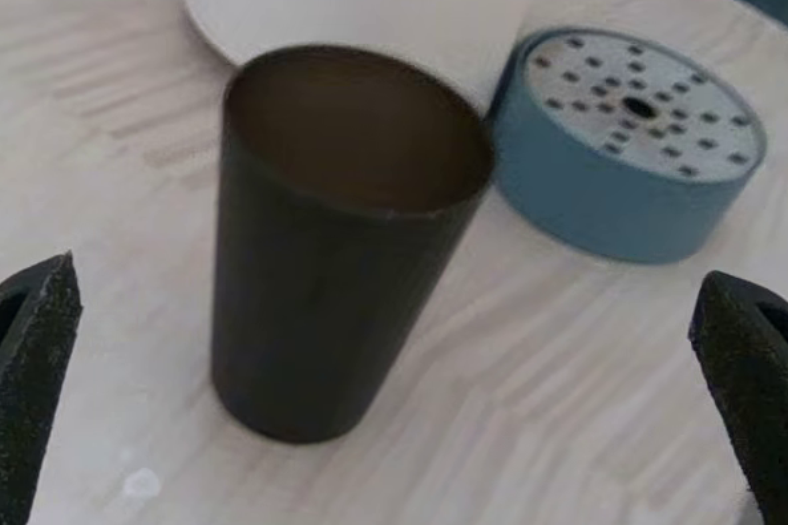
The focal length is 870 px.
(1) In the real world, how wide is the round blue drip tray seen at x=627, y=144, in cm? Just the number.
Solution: 12.1
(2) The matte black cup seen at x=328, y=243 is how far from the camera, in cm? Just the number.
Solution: 23.9
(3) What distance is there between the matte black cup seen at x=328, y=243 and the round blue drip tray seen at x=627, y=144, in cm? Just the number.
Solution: 21.8
